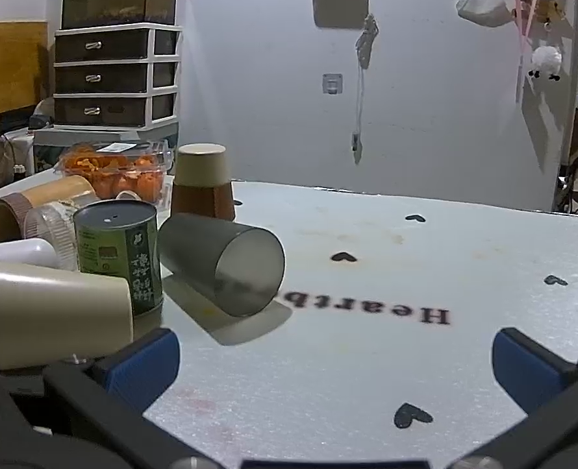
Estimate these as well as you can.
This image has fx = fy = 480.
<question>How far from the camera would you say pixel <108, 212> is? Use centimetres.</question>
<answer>About 39.9 cm.</answer>
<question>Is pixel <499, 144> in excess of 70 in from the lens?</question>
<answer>no</answer>
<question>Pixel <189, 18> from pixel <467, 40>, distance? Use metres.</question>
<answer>Roughly 0.808 m.</answer>
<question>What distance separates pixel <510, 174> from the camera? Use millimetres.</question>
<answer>Roughly 1236 mm from the viewpoint.</answer>
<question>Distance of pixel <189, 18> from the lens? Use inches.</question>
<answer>That's 52.2 in.</answer>
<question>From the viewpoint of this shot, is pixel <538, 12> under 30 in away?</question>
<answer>no</answer>
